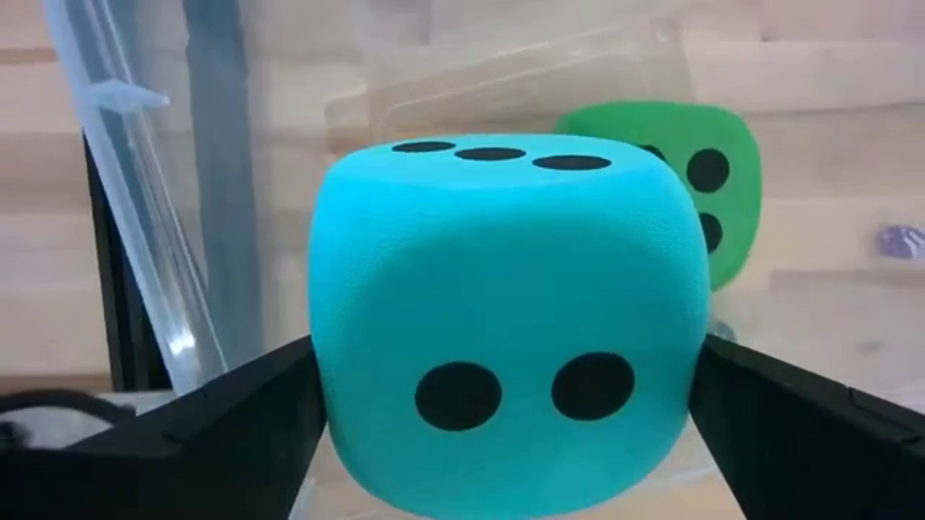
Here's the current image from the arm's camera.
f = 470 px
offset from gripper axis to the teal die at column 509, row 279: Left: 0.1in / up: 1.0in.
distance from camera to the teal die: 3.1in.
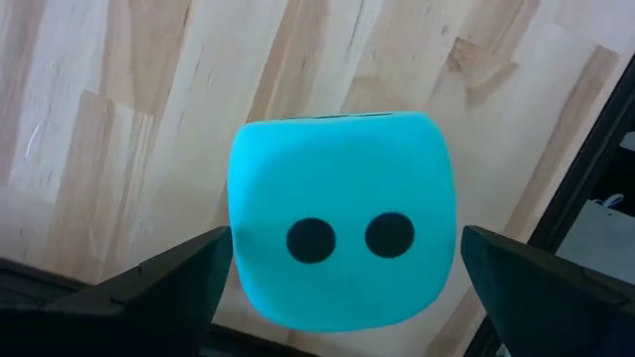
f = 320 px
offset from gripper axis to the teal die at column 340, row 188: Left: 0.1in / up: 0.7in.
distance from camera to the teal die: 3.9in.
